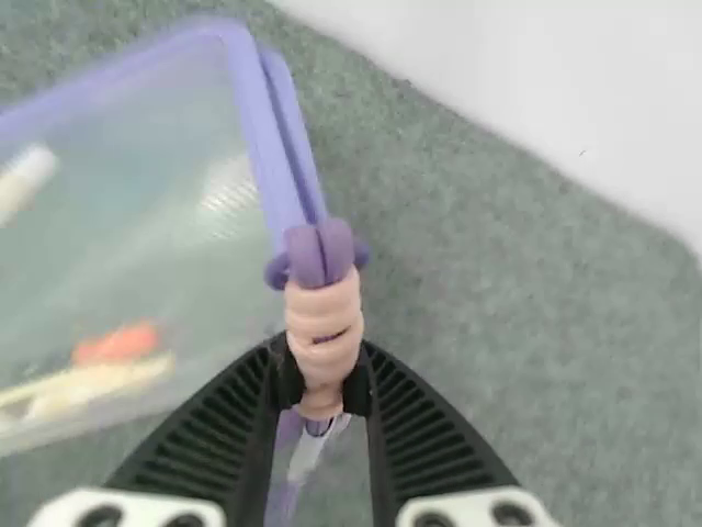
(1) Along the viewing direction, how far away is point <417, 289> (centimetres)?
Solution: 33.8cm
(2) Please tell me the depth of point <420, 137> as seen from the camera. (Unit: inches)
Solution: 15.1in
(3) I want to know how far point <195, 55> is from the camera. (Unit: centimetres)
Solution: 17.5cm
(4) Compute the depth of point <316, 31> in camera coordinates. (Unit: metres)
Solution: 0.358m
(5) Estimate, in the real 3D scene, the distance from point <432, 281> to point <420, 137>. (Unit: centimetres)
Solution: 11.6cm
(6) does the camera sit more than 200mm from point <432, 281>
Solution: yes
